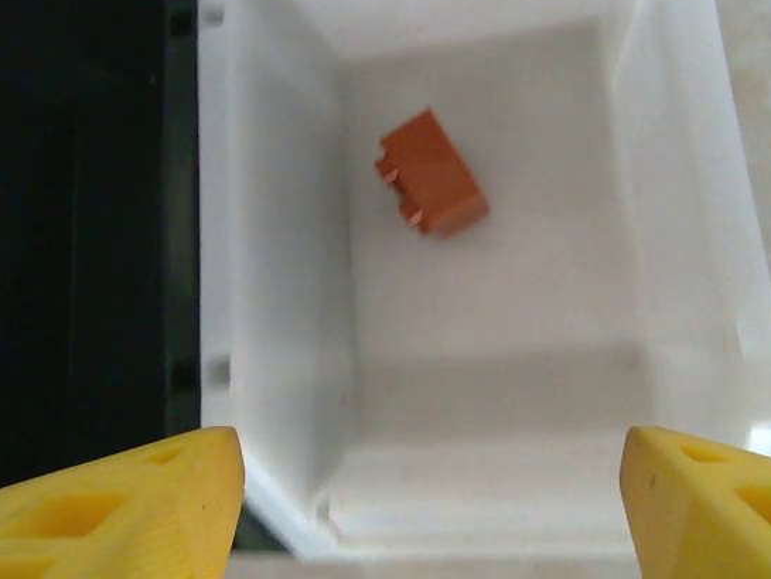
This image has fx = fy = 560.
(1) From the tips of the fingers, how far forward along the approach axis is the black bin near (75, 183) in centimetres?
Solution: 15.1 cm
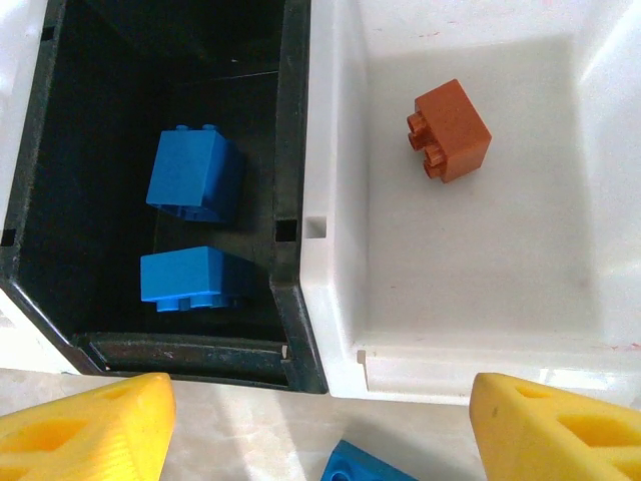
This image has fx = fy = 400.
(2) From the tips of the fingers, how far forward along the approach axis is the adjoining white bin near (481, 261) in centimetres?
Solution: 8.9 cm
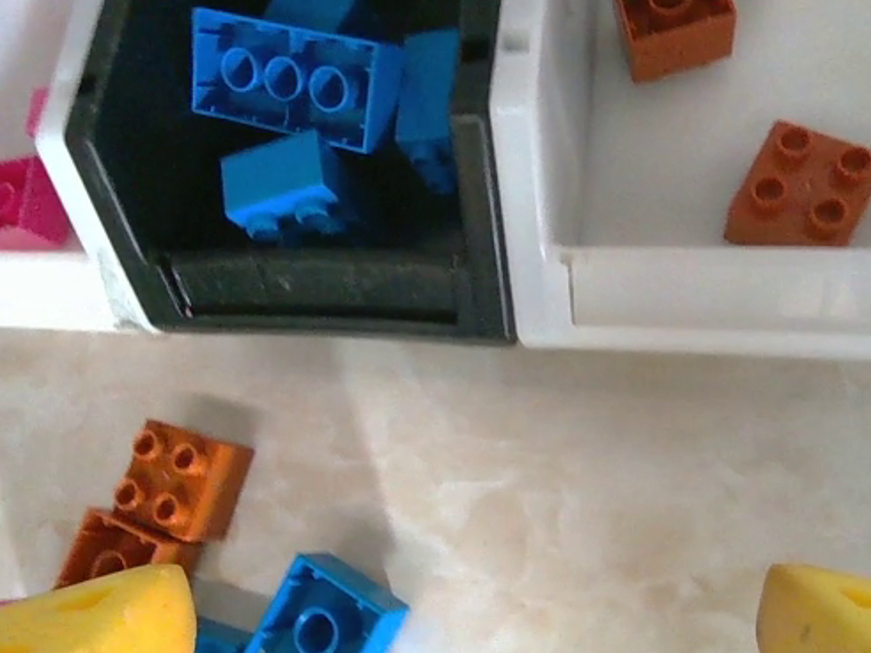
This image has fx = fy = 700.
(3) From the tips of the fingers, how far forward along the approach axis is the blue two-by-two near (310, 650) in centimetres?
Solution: 6.5 cm
